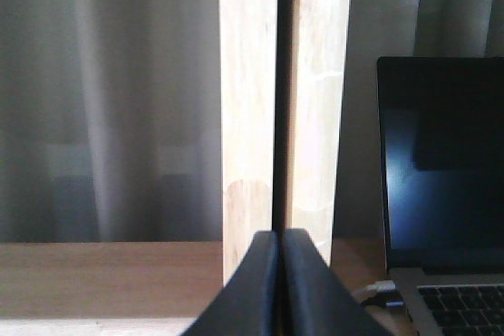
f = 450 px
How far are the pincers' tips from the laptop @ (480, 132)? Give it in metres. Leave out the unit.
0.391

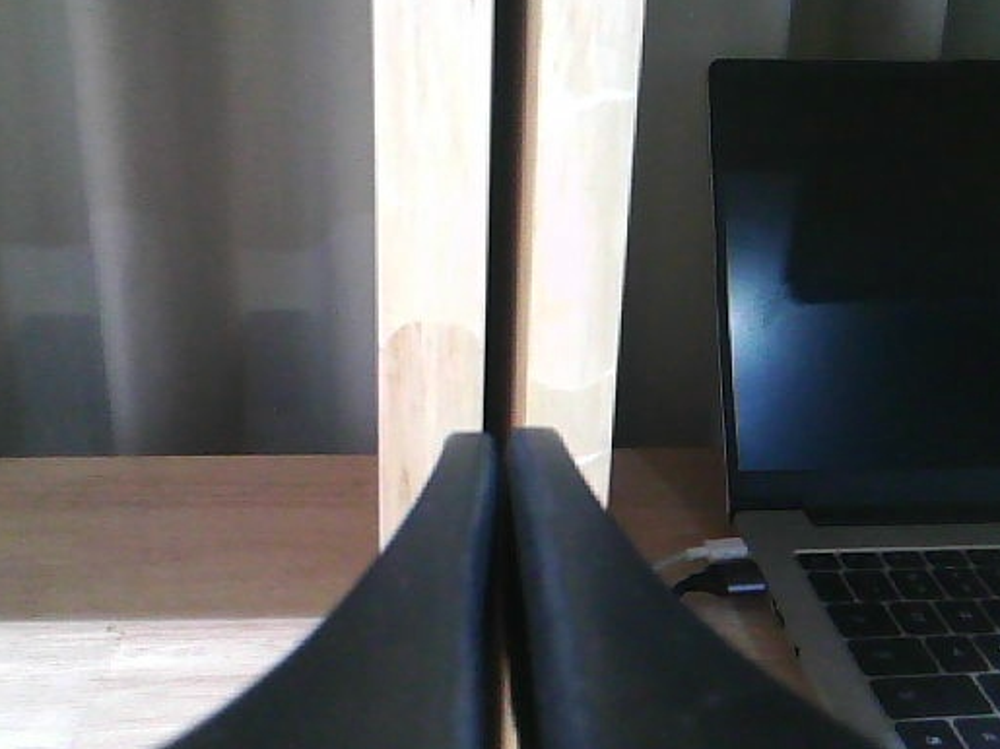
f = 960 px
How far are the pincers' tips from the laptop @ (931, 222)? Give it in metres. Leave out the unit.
0.392

